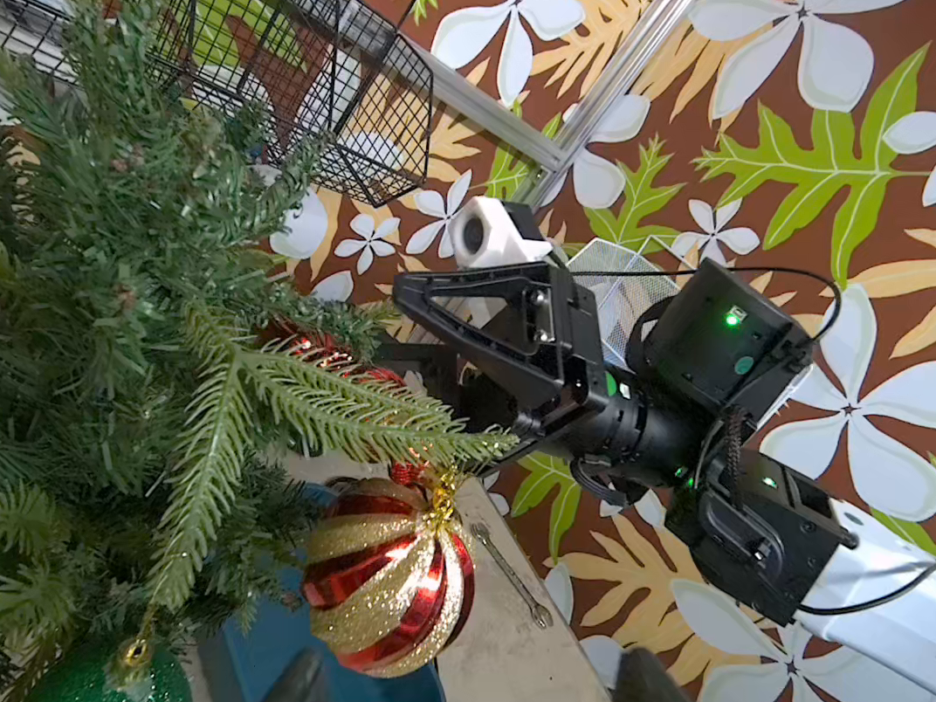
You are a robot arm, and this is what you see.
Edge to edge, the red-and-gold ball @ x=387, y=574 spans 0.065 m.
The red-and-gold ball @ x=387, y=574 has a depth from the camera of 0.217 m.
